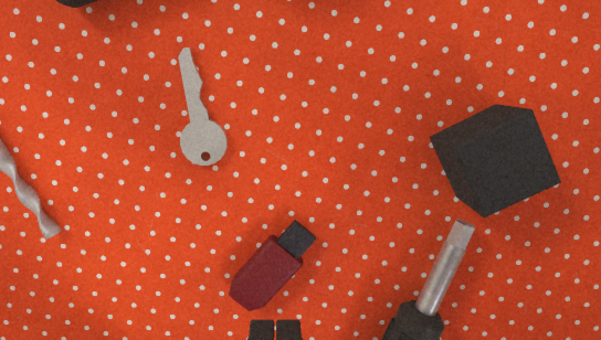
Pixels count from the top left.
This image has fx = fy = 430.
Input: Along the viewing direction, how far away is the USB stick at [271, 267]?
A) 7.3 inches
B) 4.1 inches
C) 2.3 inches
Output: A)
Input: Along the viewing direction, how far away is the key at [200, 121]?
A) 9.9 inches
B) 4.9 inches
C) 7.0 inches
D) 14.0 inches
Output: C)
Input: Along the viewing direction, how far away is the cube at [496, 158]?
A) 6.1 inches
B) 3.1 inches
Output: A)
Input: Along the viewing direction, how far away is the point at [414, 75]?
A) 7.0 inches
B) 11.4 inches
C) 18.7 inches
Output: A)
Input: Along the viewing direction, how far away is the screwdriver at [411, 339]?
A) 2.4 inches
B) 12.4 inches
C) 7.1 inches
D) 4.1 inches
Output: C)
